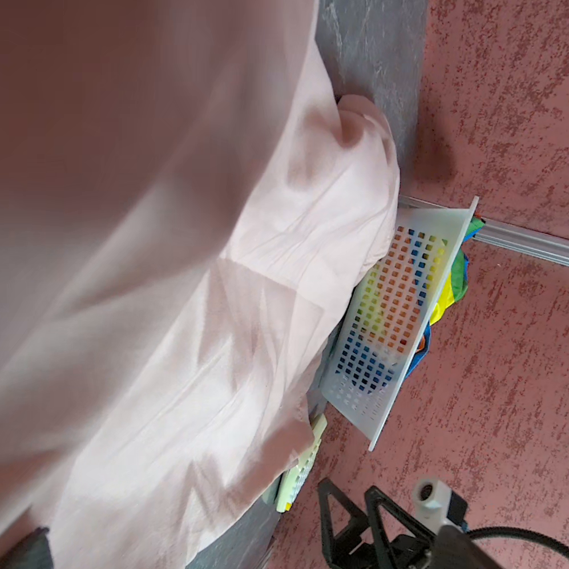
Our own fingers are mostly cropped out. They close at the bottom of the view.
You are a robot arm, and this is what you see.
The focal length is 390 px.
The left/right gap between the gripper fingers and the white basket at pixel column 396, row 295 measures 20.0 cm right.
For the fingertips to be even with the white basket, the arm must advance 38.7 cm.
